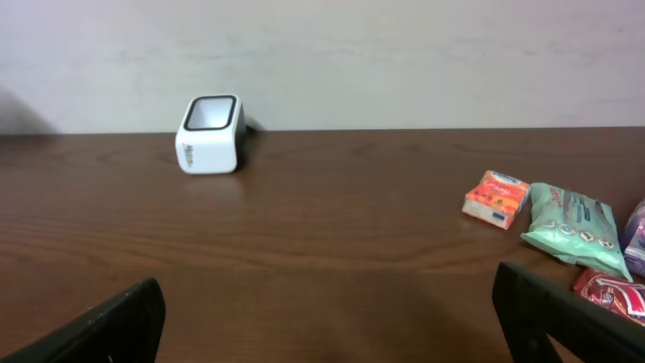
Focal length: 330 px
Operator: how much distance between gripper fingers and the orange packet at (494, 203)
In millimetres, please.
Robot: 336
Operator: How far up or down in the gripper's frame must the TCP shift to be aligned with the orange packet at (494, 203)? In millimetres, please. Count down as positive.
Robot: 105
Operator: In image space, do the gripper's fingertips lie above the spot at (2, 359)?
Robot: yes
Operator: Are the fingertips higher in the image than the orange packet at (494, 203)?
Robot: no
